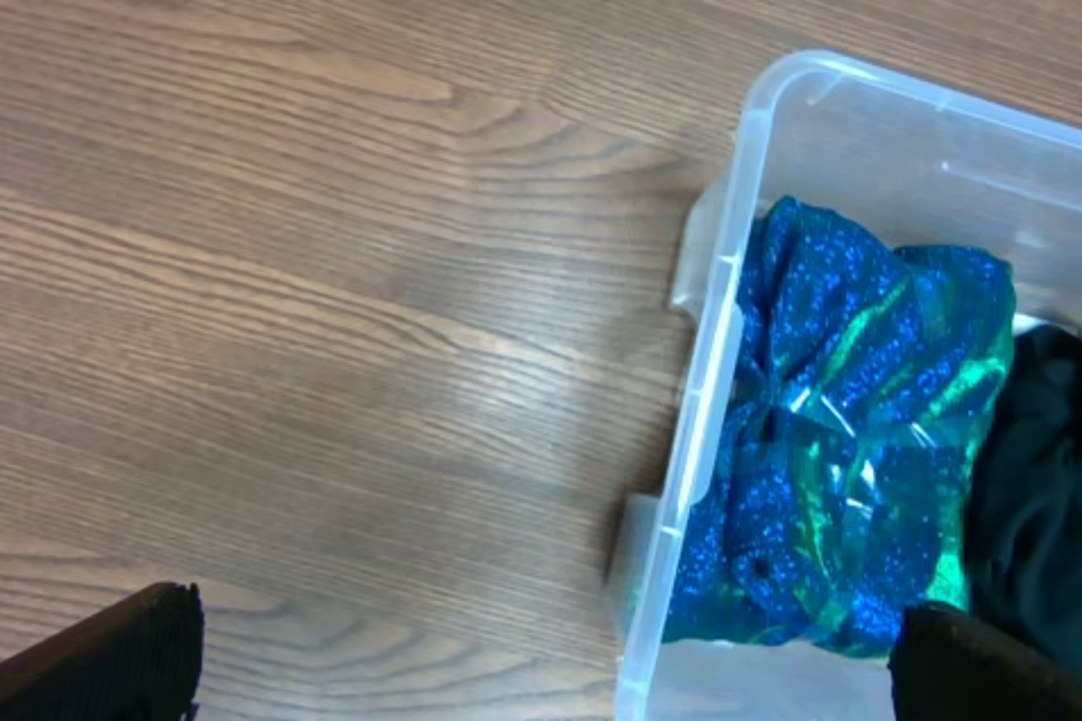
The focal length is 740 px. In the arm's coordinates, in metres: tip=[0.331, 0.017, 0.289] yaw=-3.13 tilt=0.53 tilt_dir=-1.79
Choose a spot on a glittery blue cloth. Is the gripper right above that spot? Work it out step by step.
Glittery blue cloth: at (876, 350)
Spot straight below the gripper: (479, 460)
Error right in the image ≈ 0.183 m
Error up in the image ≈ 0.056 m
Image right, in the arm's axes = (cos(yaw), sin(yaw)) = (cos(-3.13), sin(-3.13)) = (-1.000, -0.012)
Image up, in the arm's axes = (-sin(yaw), cos(yaw)) = (0.012, -1.000)
Move = error right × image right + error up × image up = 0.183 × (-1.000, -0.012) + 0.056 × (0.012, -1.000) = (-0.182, -0.058) m
Target = tip + move = (0.331, 0.017) + (-0.182, -0.058) = (0.149, -0.041) m
Length of the move = √((-0.182)² + (-0.058)²) = 0.191 m
Lined up (within 0.02 m)? 0.191 ≥ 0.02, so no
